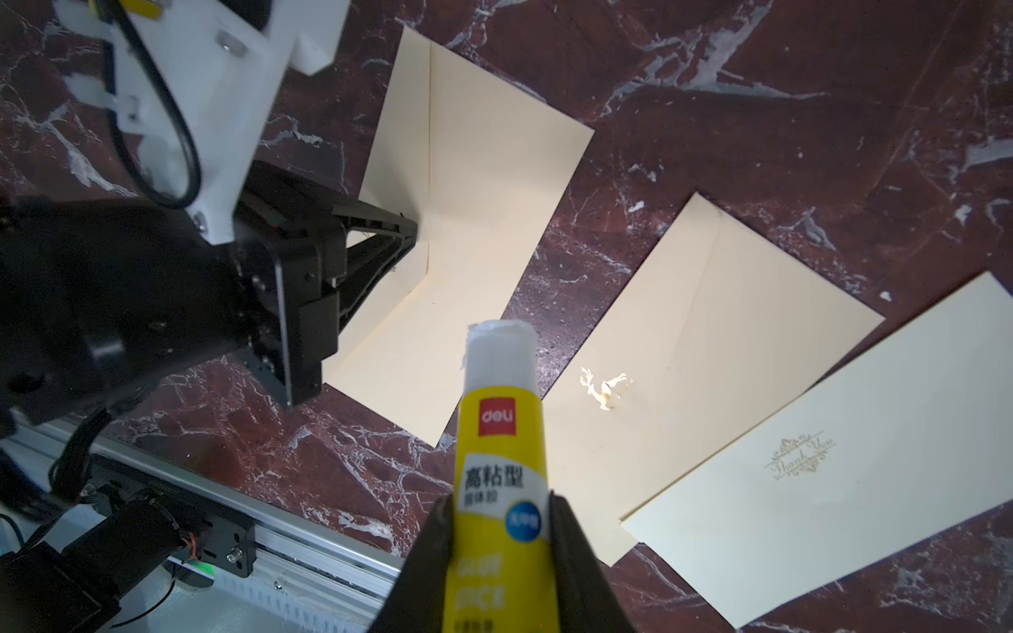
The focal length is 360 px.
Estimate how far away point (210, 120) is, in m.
0.102
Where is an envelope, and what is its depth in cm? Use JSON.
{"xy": [483, 191], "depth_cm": 20.1}
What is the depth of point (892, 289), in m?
0.172
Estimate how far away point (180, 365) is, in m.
0.117
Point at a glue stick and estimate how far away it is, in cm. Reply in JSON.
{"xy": [502, 416], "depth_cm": 9.3}
